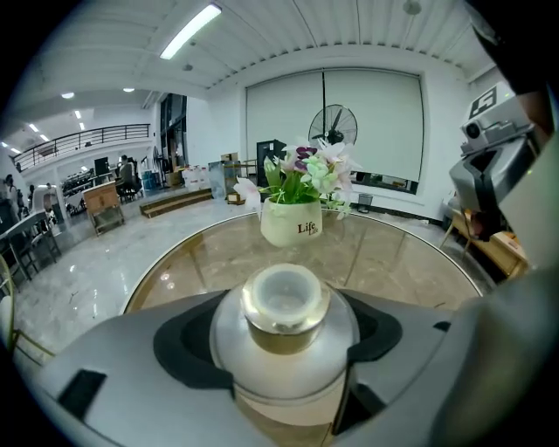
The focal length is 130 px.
Range to the surface at (269, 148), in m? Return JSON.

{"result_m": 1.99}

Range to the surface at (379, 198), in m? Return JSON.

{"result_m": 1.91}

Range to the surface at (209, 190), in m? Return JSON.

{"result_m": 3.02}

Range to the surface at (282, 127), in m? Return JSON.

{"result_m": 2.30}

Range to the surface at (329, 136), in m? Return JSON.

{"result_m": 1.47}

Range to the surface at (376, 214), in m? Return JSON.

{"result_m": 1.90}

How far would I have to move to get from the surface at (376, 214) to the surface at (181, 126) in a straight line, in m? Return JSON.

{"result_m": 6.78}

